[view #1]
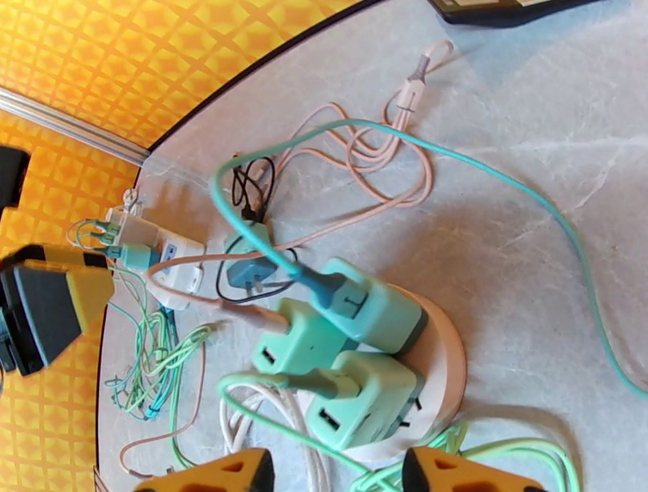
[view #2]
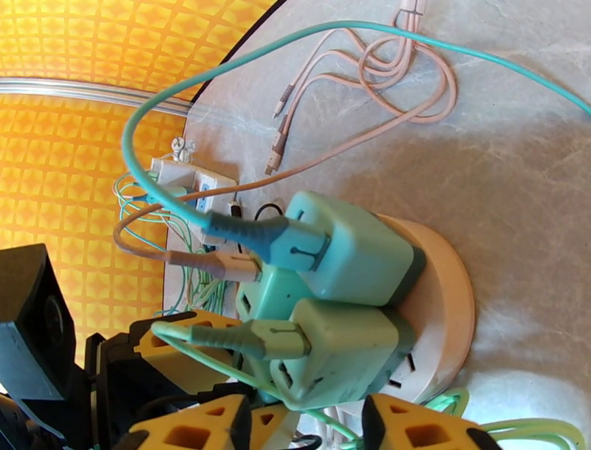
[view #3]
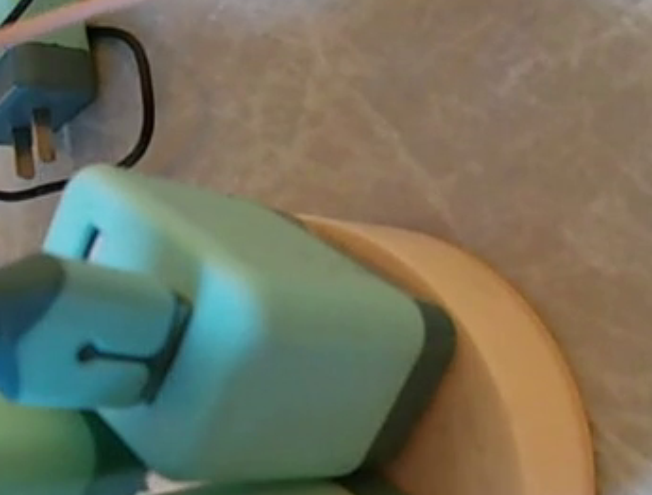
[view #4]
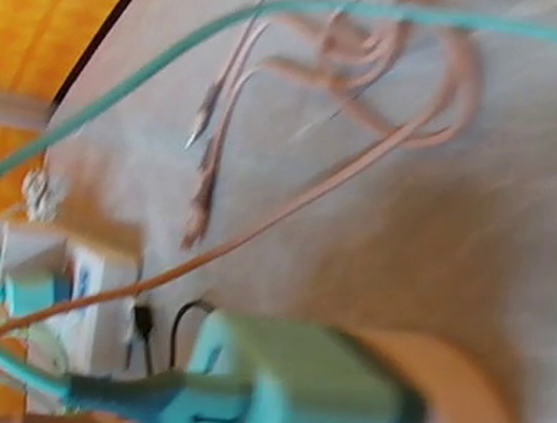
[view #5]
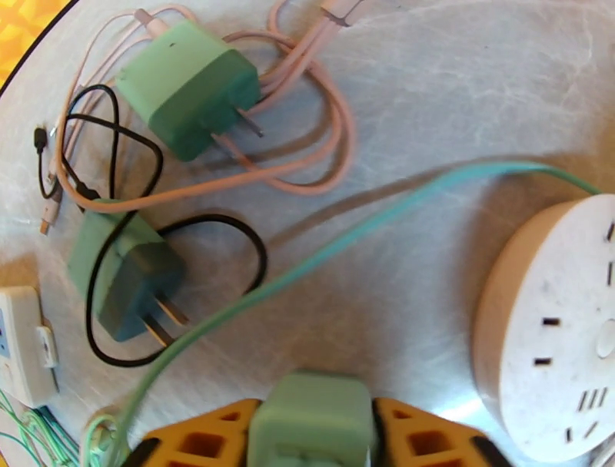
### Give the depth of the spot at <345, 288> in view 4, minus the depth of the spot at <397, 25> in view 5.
103 millimeters.

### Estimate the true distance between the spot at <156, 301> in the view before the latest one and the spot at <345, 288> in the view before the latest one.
175 millimeters.

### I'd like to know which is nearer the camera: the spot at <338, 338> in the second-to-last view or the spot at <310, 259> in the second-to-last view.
The spot at <338, 338> in the second-to-last view.

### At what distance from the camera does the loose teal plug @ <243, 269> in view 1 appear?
289 millimeters.

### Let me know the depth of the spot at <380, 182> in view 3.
158 millimeters.

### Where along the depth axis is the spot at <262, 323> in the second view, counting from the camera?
97 millimeters.

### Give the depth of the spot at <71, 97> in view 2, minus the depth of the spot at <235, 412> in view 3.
442 millimeters.

